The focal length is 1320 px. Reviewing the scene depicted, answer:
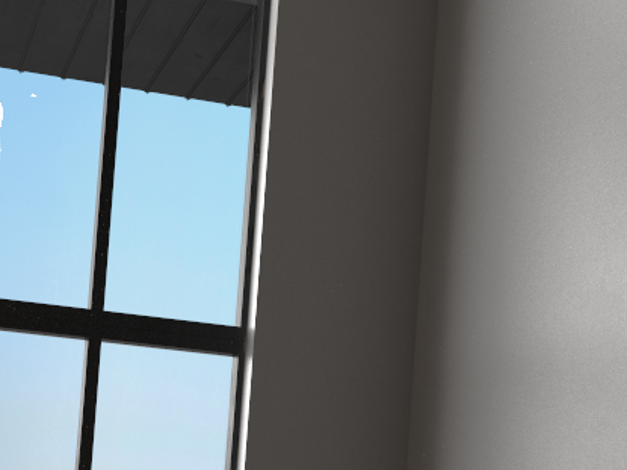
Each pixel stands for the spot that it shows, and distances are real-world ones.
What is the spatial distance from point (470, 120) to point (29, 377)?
9.03 ft

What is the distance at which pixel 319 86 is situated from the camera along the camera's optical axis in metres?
7.77

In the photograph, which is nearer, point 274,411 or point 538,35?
point 538,35

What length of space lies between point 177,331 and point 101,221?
730 mm

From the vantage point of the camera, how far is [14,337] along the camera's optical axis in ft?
23.6

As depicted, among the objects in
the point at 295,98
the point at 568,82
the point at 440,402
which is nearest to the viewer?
the point at 568,82

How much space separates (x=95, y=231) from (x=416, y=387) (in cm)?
199

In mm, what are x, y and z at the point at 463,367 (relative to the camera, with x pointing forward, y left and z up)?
(6984, -782, -694)

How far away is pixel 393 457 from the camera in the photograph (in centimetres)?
746

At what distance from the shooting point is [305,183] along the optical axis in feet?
25.0

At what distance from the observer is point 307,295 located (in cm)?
750

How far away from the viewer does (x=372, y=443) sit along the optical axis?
7.44m

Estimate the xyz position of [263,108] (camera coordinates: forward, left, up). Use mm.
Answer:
(7795, 290, 700)

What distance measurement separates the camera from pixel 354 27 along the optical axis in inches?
312

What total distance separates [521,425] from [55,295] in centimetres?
268

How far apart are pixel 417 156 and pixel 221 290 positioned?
1370mm

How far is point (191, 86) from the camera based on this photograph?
7812mm

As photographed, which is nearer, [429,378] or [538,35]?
[538,35]

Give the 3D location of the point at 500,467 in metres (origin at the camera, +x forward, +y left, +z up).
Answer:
(6.39, -0.91, -1.12)

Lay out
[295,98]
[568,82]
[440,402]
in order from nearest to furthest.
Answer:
1. [568,82]
2. [440,402]
3. [295,98]

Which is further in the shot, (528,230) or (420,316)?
(420,316)

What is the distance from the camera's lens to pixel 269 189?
755 cm

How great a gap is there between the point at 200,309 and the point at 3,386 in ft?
3.94
